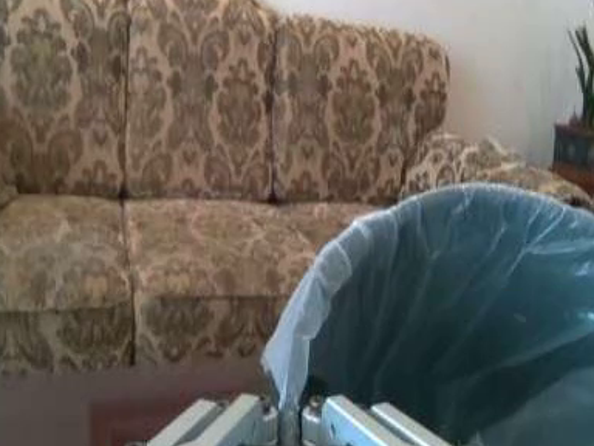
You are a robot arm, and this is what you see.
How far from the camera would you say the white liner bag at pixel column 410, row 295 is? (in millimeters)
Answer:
Approx. 311 mm
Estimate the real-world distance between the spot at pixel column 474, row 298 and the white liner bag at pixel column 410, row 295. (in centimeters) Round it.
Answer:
Approx. 4 cm
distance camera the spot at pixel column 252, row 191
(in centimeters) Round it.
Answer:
Approx. 182 cm
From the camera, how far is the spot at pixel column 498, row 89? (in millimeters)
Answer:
Approx. 2603 mm
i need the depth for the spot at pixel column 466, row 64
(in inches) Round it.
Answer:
Approx. 98 in
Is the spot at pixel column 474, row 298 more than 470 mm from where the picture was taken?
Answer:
No
